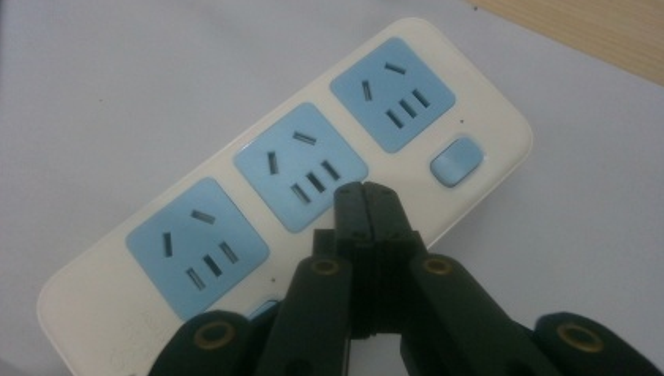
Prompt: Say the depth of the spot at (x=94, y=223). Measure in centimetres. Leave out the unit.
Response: 13.7

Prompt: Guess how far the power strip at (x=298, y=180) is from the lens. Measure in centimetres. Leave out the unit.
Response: 11.4

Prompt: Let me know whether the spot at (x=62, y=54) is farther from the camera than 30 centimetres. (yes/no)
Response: No

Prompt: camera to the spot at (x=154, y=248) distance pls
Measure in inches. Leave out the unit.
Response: 4.2

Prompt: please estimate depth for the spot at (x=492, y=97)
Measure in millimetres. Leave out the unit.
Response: 124

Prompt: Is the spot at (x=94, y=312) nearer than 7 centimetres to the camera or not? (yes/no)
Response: No

